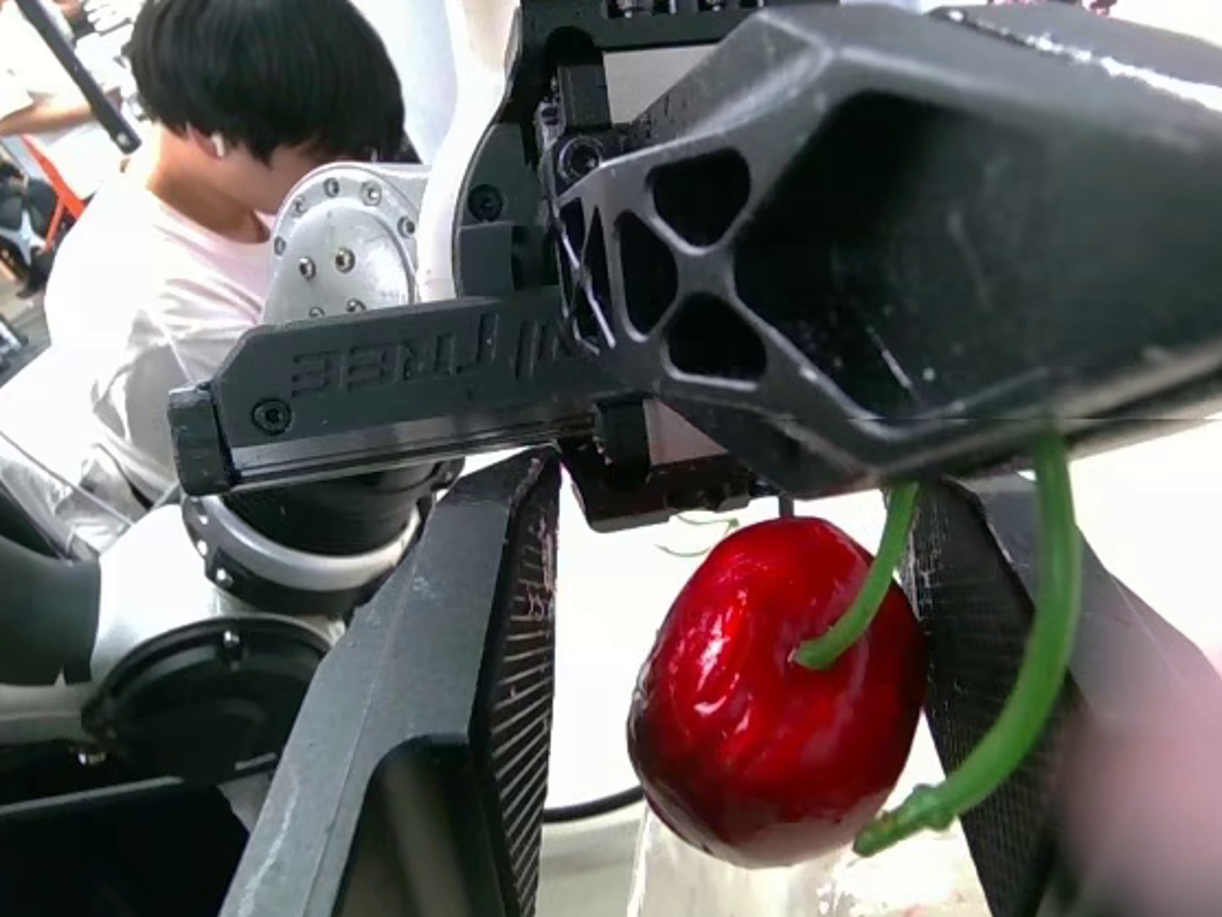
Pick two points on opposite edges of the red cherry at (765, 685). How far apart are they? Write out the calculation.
Actual size ≈ 2.4 cm
Endpoints: (658, 632), (907, 756)
Apparent size = √((907 − 658)² + (756 − 632)²) = 278 px
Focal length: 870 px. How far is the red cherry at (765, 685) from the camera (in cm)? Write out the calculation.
Depth = focal length × actual size / apparent size = 870 × 2.4 / 278 = 7.5 cm
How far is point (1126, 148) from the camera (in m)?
0.046
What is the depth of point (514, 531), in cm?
7.5
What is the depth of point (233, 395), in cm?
9.7
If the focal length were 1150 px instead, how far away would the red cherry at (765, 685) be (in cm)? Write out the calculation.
Depth = focal length × actual size / apparent size = 1150 × 2.4 / 278 = 9.9 cm
